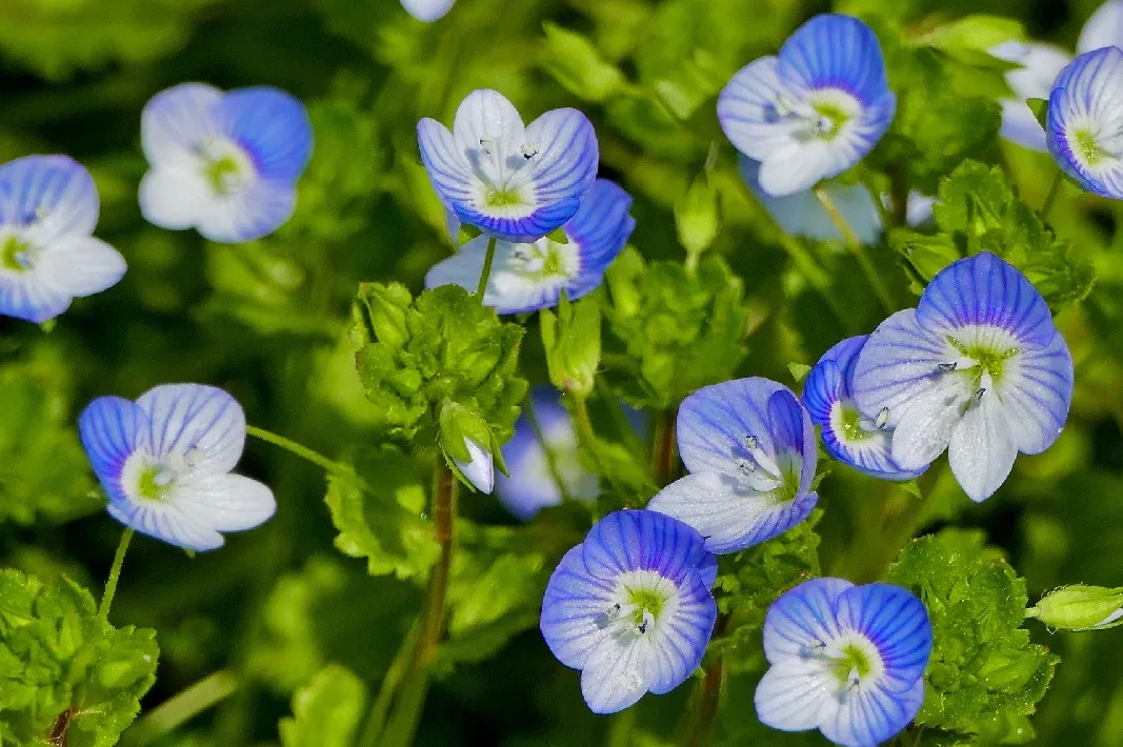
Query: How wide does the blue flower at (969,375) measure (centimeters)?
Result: 1.1
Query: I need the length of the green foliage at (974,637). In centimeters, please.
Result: 1.1
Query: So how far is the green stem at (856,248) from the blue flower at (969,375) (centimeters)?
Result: 1.6
